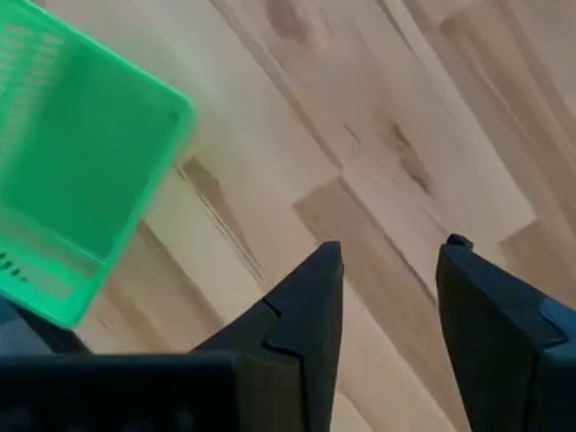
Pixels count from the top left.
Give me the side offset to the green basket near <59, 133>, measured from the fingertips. The arm's lateral step to align the jaws with the green basket is 19.7 cm to the left.
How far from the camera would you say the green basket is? The camera sees the green basket at a depth of 28.9 cm.
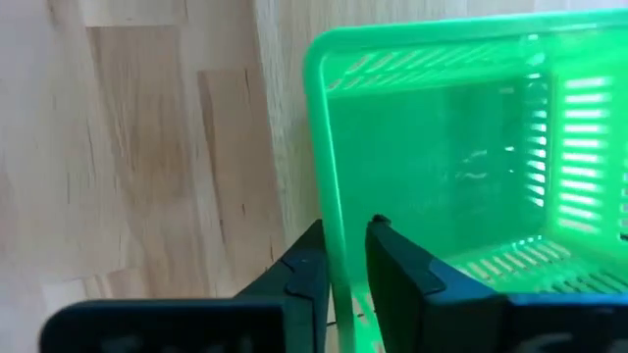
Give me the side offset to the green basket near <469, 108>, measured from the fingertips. The arm's lateral step to align the jaws with the green basket is 8.0 cm to the right.
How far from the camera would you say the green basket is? The camera sees the green basket at a depth of 19.2 cm.
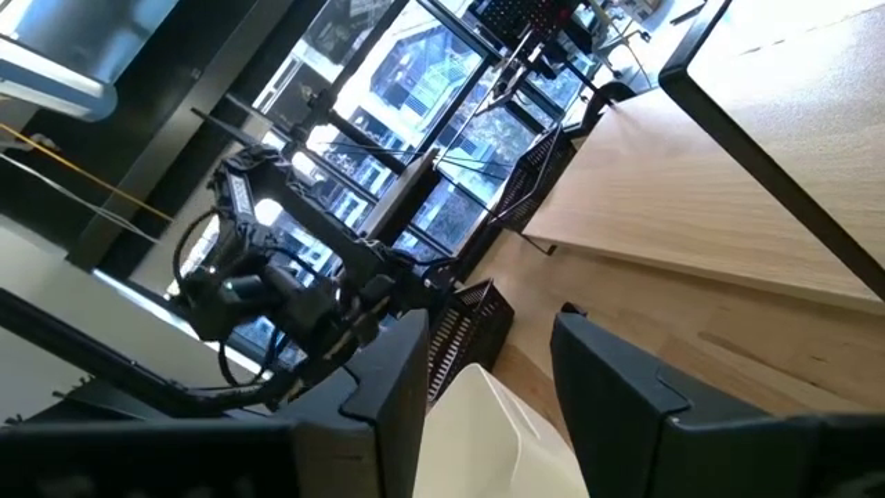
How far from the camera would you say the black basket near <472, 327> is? The camera sees the black basket near <472, 327> at a depth of 50.7 cm.
